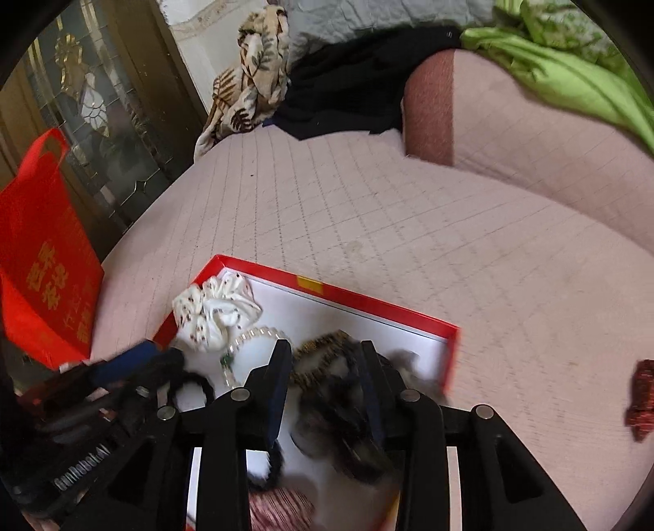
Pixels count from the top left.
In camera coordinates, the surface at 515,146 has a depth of 0.267 metres.
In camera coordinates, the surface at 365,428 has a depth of 0.121 metres.
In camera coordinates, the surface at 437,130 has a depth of 0.333 metres.
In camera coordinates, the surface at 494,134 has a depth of 0.278 metres.
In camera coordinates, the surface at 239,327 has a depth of 0.218 metres.
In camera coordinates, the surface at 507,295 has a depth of 0.199 metres.
